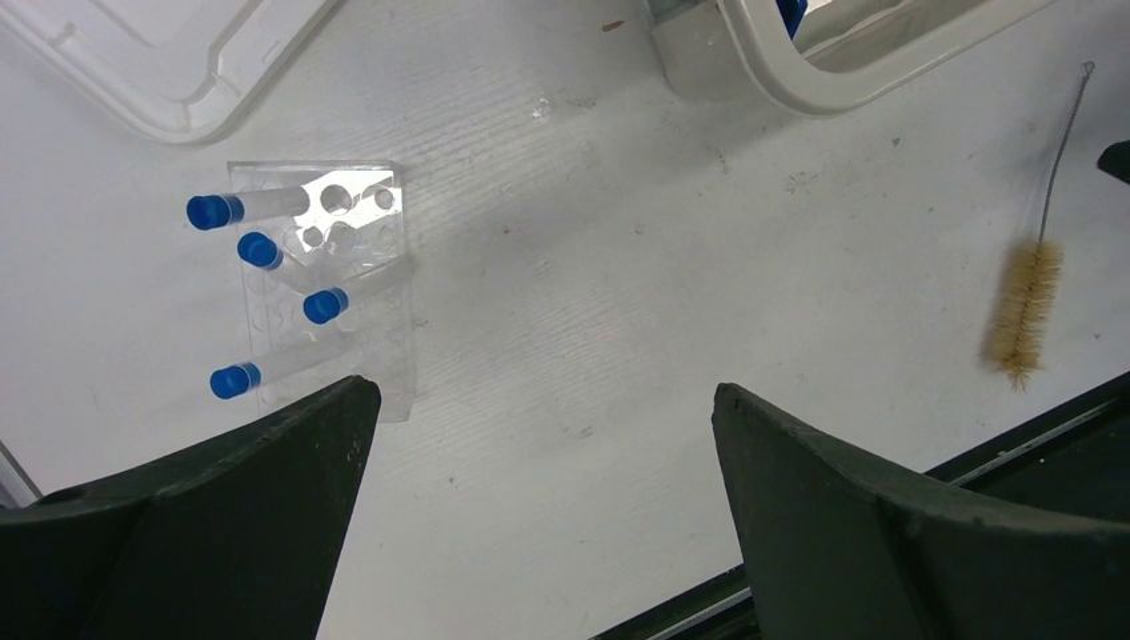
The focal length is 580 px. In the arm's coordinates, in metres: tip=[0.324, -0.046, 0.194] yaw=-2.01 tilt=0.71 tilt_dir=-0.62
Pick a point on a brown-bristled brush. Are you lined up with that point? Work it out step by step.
Brown-bristled brush: pixel (1037, 254)
Going straight down, the gripper lands at: (506, 294)
Offset right in the image ≈ 0.348 m
Offset up in the image ≈ 0.022 m
Image right, in the arm's axes = (cos(yaw), sin(yaw)) = (cos(-2.01), sin(-2.01)) = (-0.425, -0.905)
Image up, in the arm's axes = (-sin(yaw), cos(yaw)) = (0.905, -0.425)
Move = offset right × image right + offset up × image up = 0.348 × (-0.425, -0.905) + 0.022 × (0.905, -0.425) = (-0.128, -0.324) m
New position = tip + move = (0.324, -0.046) + (-0.128, -0.324) = (0.196, -0.370) m
Length of the move = √((-0.128)² + (-0.324)²) = 0.348 m
Lined up (within 0.02 m)? 0.348 ≥ 0.02, so no
